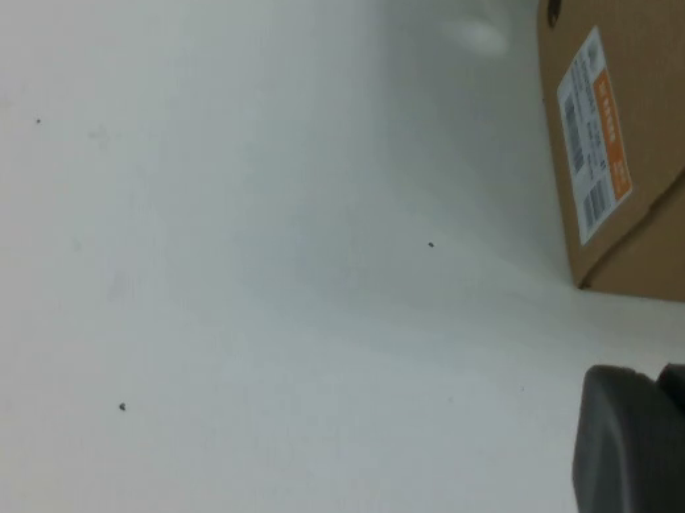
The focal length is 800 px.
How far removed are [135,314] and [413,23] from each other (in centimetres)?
25.8

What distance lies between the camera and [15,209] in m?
0.37

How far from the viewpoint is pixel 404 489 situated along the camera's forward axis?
0.34m

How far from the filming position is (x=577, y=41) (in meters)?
0.44

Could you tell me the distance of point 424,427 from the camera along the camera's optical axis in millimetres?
355

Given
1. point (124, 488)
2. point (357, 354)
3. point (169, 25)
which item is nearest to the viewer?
point (124, 488)

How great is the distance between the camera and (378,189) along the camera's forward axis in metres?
0.42

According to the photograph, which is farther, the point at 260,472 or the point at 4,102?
the point at 4,102

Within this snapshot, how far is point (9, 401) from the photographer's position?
1.067 ft

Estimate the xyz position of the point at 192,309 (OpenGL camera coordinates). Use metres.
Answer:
(-0.068, -0.024, -0.363)

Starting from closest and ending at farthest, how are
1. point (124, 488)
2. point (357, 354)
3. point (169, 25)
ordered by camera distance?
point (124, 488) → point (357, 354) → point (169, 25)

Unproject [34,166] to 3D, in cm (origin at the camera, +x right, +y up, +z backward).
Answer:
(-14.7, 4.3, -38.6)

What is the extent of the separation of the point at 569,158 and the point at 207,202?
19.3 centimetres

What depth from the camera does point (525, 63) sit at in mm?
495

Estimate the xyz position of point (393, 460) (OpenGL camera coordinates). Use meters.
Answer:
(0.022, -0.088, -0.344)

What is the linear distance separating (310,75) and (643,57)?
0.583ft

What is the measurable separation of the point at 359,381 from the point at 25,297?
15.1 centimetres

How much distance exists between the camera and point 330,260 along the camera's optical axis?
39.2 centimetres

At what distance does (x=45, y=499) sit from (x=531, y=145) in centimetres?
31.0

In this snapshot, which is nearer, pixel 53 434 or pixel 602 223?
pixel 53 434

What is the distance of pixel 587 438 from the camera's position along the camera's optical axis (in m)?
0.11

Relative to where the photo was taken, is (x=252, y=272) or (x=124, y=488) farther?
(x=252, y=272)

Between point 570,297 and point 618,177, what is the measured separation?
0.222 ft
